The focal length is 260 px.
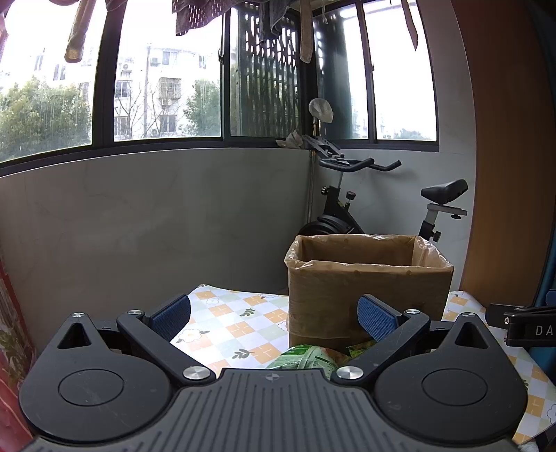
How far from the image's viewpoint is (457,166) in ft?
3.510

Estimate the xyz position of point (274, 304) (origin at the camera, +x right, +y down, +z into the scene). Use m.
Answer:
(-0.008, 0.206, 0.715)

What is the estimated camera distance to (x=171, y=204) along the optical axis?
1.168 m

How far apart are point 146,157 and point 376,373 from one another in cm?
123.1

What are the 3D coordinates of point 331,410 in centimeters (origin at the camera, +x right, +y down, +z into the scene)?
(1.2, 3.9, 4.5)

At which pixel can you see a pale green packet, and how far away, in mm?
(304, 356), 357 mm

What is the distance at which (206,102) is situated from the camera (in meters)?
1.346

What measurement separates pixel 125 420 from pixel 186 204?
127.0 centimetres

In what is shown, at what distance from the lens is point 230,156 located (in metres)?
1.353

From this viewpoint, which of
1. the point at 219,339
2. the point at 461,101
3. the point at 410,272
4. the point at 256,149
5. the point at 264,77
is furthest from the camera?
the point at 264,77

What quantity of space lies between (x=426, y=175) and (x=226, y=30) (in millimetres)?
1542

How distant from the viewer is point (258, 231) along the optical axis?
1564 mm

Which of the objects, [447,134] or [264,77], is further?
[264,77]

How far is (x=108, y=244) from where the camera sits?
986 mm

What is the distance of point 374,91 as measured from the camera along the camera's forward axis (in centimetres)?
145.8

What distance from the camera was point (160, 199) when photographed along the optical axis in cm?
112.5

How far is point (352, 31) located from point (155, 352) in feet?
7.097

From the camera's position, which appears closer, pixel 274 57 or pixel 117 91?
pixel 117 91
